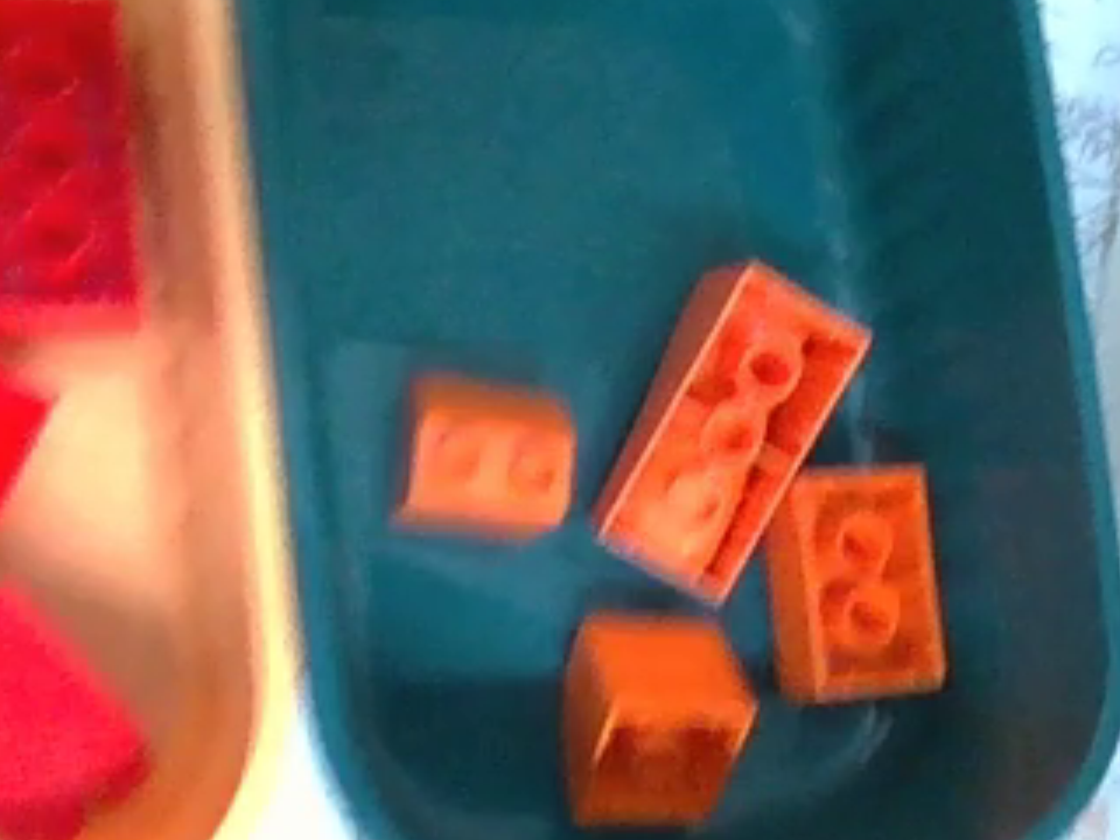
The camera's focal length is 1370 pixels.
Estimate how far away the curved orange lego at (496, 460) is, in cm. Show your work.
Actual size ≈ 3.2 cm
Opposite edges: (412, 449), (572, 470)
Size in pixels = √((572 - 412)² + (470 - 449)²) = 161 px
Depth = focal length × actual size / size in pixels = 1370 × 3.2 / 161 = 27.2 cm
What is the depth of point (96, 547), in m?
0.274
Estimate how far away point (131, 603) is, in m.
0.275
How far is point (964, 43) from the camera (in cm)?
29.8
